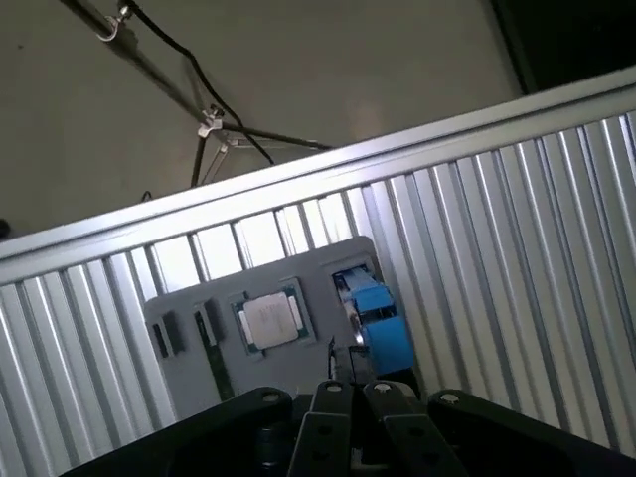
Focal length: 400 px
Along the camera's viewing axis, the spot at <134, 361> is 0.34 m out.
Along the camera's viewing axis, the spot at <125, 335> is 0.34 m out.
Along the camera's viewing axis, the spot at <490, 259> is 0.35 m out.
